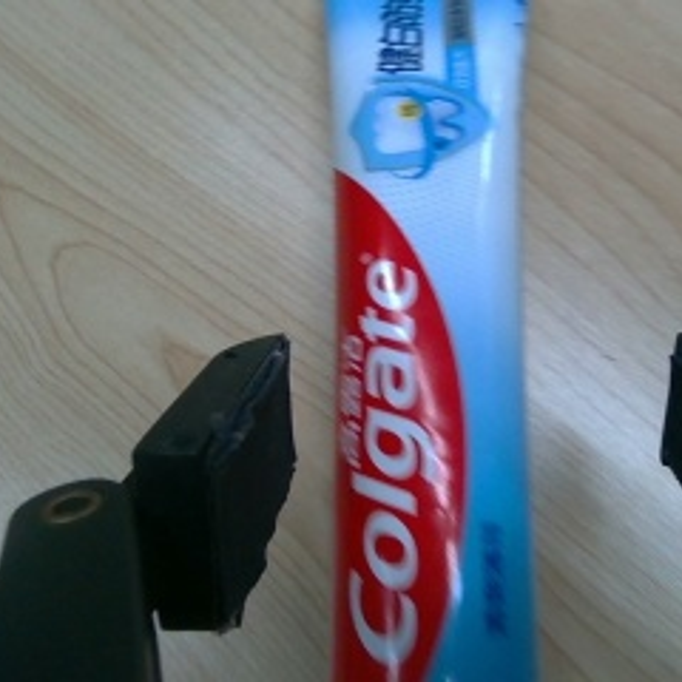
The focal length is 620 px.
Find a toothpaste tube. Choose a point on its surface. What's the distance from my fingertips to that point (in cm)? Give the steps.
Where the fingertips would meet: pixel (473, 376), depth ≈ 11.2 cm
Toothpaste tube: pixel (433, 589), depth ≈ 11.8 cm
Forward = object depth − fingertip depth = 11.8 − 11.2 = 0.6 cm
Right of the fingertips ≈ -0.7 cm
Down from the fingertips ≈ 4.1 cm
Total distance = √(forward² + right² + down²) = √(0.6² + (-0.7)² + 4.1²) = 4.2 cm
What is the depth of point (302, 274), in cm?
15.9
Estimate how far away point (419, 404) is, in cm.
12.5
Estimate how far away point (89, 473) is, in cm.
14.8
